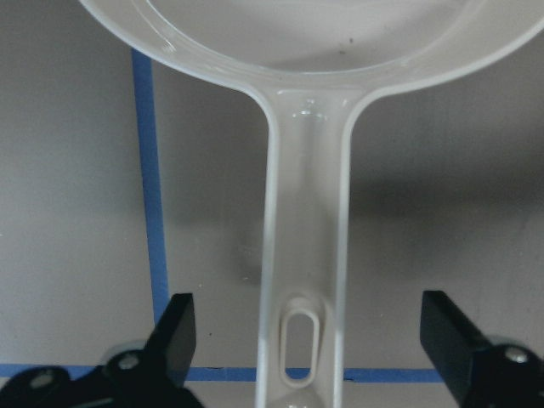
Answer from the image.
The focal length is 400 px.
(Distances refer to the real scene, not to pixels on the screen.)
Going straight from pixel (257, 255) to pixel (296, 133) covers 9.1 cm.
The depth at pixel (60, 206) is 22.4 cm.
The distance between the lens and pixel (350, 49) is 19.7 cm.
The 3D distance between pixel (205, 25) and pixel (60, 206) comes to 12.8 cm.
Looking through the camera, pixel (296, 133) is about 16.1 cm away.
In camera coordinates, pixel (150, 162) has a depth of 21.7 cm.
Pixel (257, 255) lies at roughly 22.8 cm from the camera.
